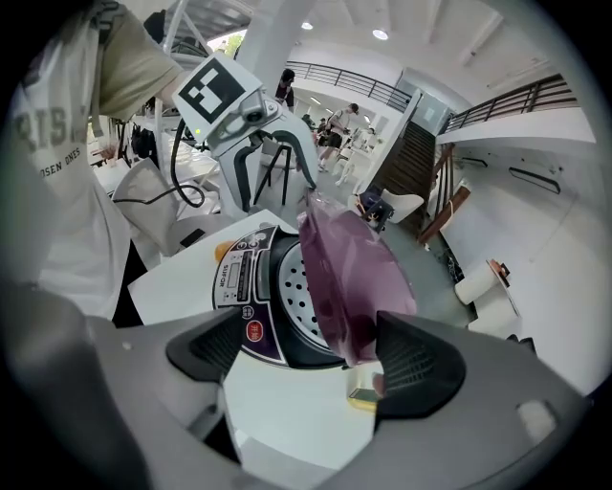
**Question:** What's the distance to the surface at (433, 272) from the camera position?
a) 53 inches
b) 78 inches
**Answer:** b

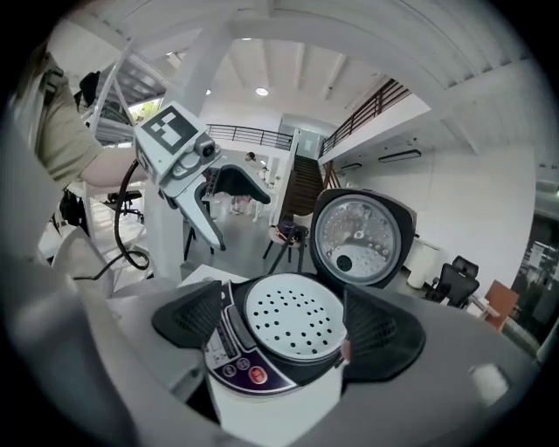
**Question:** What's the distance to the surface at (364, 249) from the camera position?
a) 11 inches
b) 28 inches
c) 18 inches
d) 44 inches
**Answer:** a

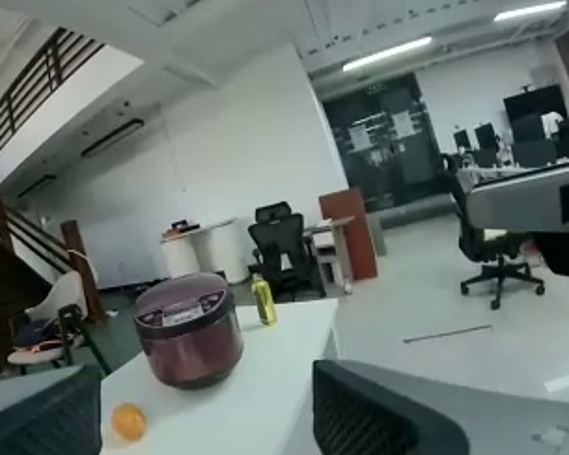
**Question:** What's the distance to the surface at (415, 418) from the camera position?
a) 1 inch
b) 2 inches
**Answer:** b

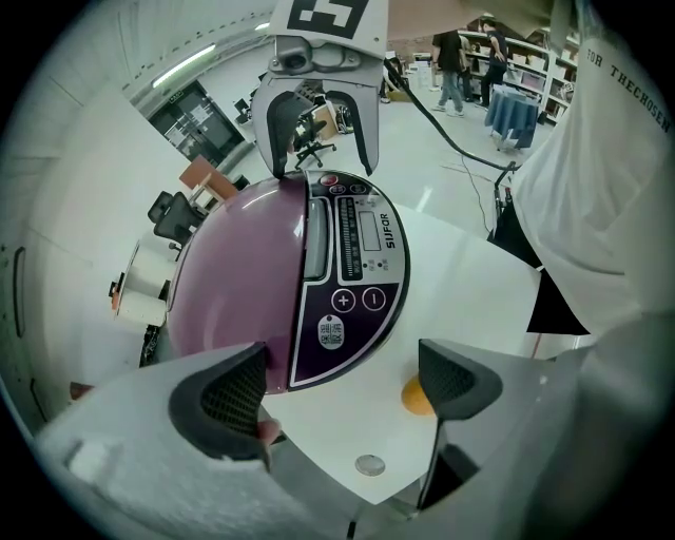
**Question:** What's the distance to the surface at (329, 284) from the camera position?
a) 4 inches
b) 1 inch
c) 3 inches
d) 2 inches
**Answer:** a

